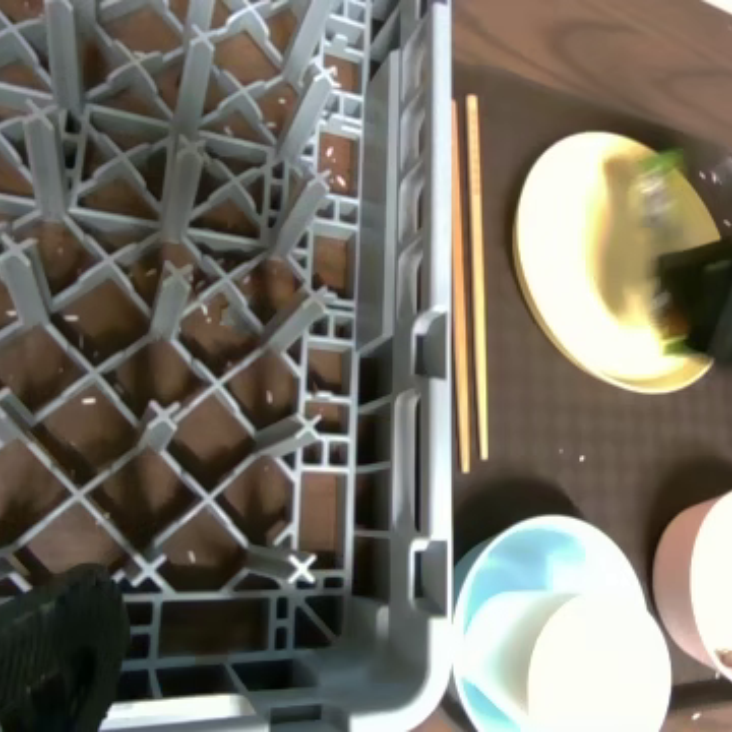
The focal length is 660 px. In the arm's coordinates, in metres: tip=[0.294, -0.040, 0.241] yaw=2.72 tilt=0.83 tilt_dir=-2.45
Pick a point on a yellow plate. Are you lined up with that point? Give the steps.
Yellow plate: pixel (582, 242)
Spot straight below the gripper: (195, 562)
Error right in the image ≈ 0.232 m
Error up in the image ≈ 0.209 m
Image right, in the arm's axes = (cos(yaw), sin(yaw)) = (cos(2.72), sin(2.72)) = (-0.912, 0.409)
Image up, in the arm's axes = (-sin(yaw), cos(yaw)) = (-0.409, -0.912)
Move = error right * image right + error up * image up = 0.232 * (-0.912, 0.409) + 0.209 * (-0.409, -0.912) = (-0.297, -0.096) m
Target = tip + move = (0.294, -0.040) + (-0.297, -0.096) = (-0.003, -0.136) m
Distance to move = sqrt((-0.297)^2 + (-0.096)^2) = 0.312 m
Lined up (within 0.02 m)? 0.312 >= 0.02, so no
